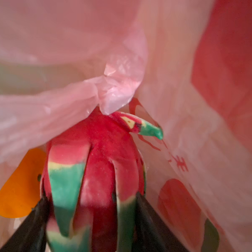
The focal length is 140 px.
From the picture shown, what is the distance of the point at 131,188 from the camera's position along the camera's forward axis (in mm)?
83

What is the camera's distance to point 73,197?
6.7cm

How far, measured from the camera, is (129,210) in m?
0.078

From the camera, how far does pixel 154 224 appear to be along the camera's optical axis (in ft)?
0.225

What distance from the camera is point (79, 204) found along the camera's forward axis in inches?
2.66

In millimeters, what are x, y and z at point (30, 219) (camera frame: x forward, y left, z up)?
(56, 42, -40)

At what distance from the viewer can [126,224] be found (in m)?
0.073

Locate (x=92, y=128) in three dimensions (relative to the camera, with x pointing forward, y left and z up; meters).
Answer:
(0.083, 0.021, -0.002)

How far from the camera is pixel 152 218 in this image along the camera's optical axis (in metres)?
0.071

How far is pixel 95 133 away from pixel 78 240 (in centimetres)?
5.0

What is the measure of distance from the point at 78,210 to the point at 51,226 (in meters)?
0.014

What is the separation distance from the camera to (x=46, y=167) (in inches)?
2.77

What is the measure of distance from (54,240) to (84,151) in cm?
3.8

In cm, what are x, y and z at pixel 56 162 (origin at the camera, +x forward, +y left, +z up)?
(6.9, 3.7, -1.8)

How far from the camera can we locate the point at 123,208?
76 mm

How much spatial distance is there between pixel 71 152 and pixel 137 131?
4.4cm
